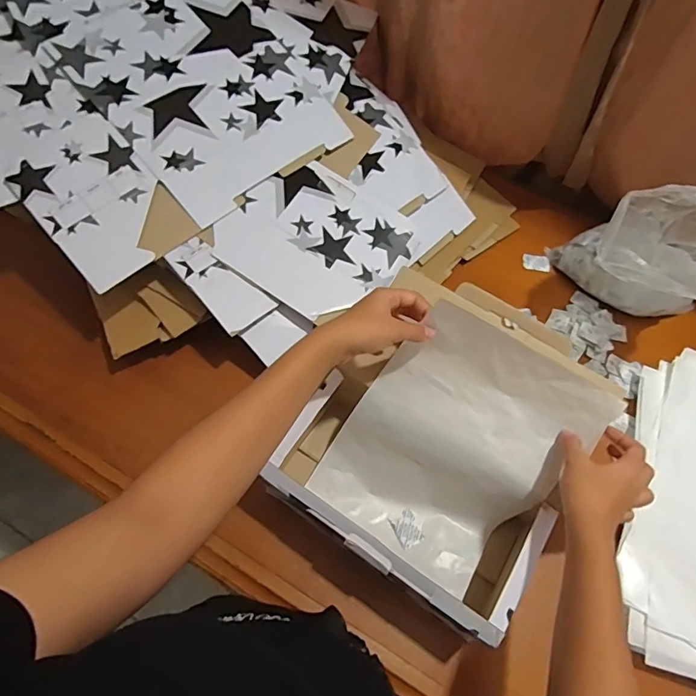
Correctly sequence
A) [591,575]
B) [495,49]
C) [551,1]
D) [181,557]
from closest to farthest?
[181,557]
[591,575]
[551,1]
[495,49]

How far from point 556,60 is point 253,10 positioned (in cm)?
45.2

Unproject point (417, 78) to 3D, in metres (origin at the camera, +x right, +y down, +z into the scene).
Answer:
(0.114, -0.446, 0.797)

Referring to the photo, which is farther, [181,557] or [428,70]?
[428,70]

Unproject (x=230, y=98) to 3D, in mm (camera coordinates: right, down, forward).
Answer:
(-163, -348, 670)

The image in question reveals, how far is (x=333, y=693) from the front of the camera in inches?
16.09

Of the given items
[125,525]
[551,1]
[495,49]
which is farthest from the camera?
[495,49]

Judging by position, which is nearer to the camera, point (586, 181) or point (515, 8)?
point (515, 8)

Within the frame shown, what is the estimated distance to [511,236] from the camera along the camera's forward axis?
2.598 ft

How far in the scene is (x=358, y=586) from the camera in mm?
542

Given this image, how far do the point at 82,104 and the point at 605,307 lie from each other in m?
0.791

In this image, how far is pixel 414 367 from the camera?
530 millimetres

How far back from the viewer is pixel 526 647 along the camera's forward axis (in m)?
0.513

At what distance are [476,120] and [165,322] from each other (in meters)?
0.592

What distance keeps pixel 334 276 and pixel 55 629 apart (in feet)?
1.549

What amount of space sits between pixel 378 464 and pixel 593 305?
1.405 ft

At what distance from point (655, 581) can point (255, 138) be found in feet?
2.411

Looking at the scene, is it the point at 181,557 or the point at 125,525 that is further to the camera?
the point at 181,557

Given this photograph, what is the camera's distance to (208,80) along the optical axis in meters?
0.669

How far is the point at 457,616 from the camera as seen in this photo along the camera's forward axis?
1.461 feet

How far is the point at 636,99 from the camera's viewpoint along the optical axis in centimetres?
64.2

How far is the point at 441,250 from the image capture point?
742 millimetres

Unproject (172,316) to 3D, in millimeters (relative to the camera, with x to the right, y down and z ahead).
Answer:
(-230, -41, 631)
